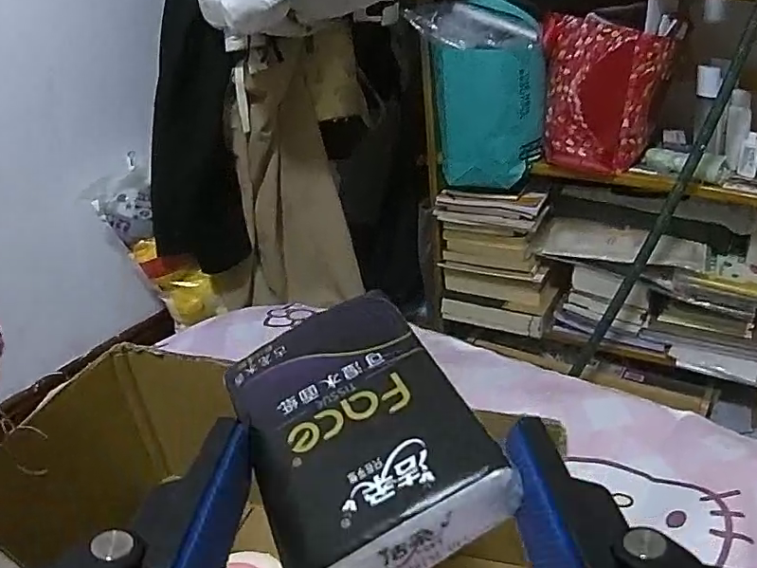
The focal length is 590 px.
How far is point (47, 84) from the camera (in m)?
0.972
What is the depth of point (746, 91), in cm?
88.2
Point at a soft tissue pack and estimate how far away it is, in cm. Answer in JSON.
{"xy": [370, 459], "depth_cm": 10.5}
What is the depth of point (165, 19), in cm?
95.9
